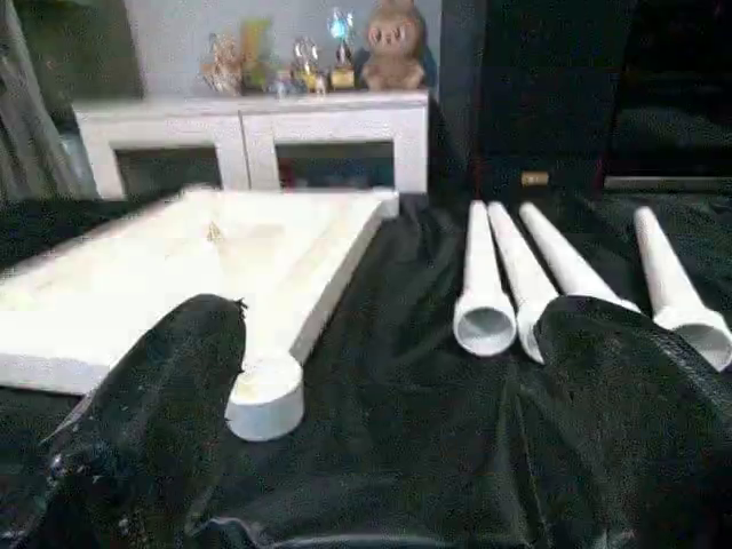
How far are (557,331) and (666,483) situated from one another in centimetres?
3.3

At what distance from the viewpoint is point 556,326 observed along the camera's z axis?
3.67 inches

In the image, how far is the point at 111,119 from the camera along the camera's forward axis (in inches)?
40.48

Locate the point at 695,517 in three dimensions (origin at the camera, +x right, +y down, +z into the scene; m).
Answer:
(0.045, 0.032, 0.062)

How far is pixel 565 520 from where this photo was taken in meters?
0.265

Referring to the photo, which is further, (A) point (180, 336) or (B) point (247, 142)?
(B) point (247, 142)

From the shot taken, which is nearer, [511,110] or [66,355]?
[66,355]

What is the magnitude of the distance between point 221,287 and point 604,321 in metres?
0.467

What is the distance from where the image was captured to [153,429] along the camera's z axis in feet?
0.202

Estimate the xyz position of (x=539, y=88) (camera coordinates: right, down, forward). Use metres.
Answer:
(0.349, -0.396, 0.917)

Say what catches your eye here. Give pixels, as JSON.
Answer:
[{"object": "corner socket", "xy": [265, 400]}]

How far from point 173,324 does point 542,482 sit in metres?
0.281

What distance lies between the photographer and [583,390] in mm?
84

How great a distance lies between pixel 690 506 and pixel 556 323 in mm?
38

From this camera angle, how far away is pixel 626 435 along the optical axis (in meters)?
0.074

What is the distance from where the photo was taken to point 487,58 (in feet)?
2.932

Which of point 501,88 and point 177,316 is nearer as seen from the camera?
point 177,316

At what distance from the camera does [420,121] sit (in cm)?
92.6
